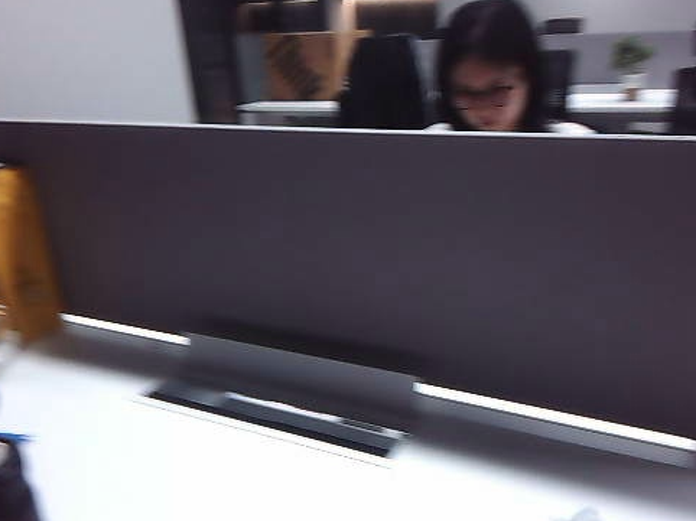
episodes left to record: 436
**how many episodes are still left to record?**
there are 436 episodes left to record.

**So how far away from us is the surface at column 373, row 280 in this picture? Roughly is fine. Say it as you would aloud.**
eighty-one centimetres

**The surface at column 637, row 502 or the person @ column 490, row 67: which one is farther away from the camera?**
the person @ column 490, row 67

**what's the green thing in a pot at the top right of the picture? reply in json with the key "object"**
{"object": "potted plant"}

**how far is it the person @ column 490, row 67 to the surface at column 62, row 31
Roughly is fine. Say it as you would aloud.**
two hundred forty-six centimetres

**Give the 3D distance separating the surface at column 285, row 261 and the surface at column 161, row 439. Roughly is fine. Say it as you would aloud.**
twenty-seven centimetres

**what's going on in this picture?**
it's a blurry view over a white desk with a dark divider, and someone with long dark hair and glasses is looking down on the other side in an office.

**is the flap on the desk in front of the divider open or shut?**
open

